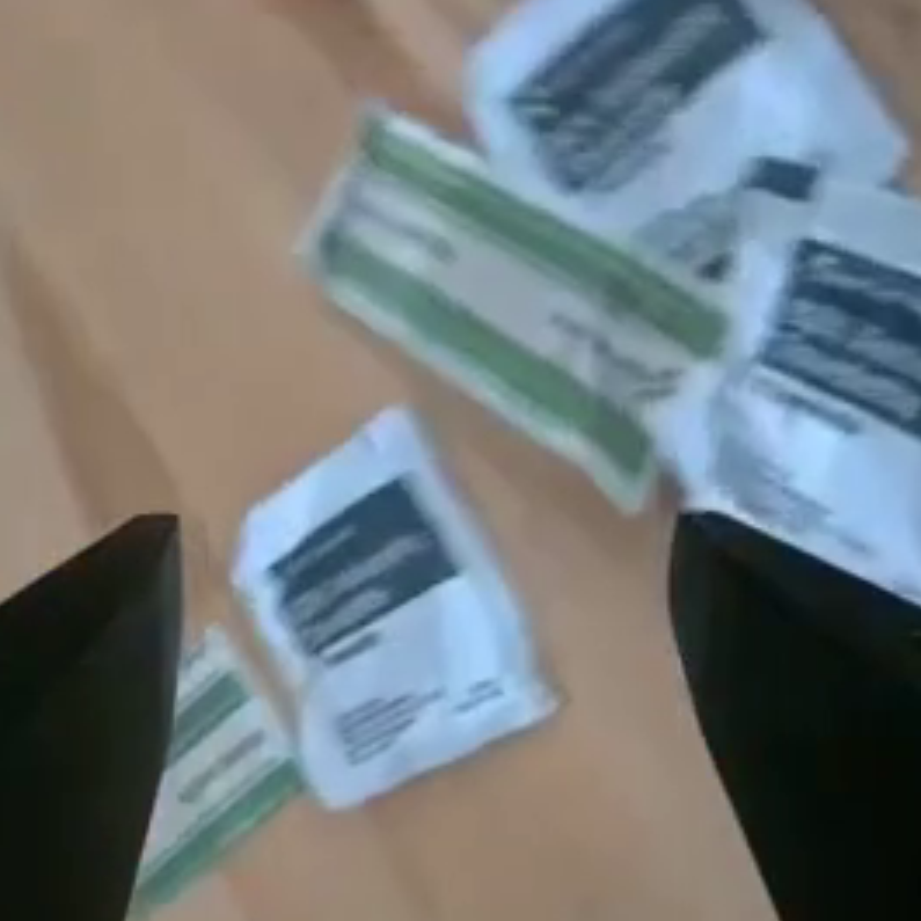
the narrow green-and-white strip at pixel x=519, y=304 distance to camera: 177 mm.
estimated width of the narrow green-and-white strip at pixel x=519, y=304: 32 mm.
camera depth of the single smaller white sachet at pixel x=387, y=602: 195 mm.
